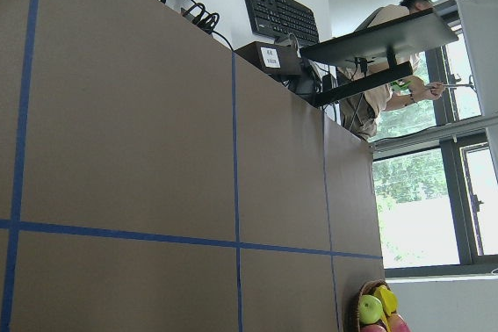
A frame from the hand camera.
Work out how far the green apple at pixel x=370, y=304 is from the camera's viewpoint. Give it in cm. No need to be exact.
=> 109 centimeters
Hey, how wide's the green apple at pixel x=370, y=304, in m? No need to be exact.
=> 0.06 meters
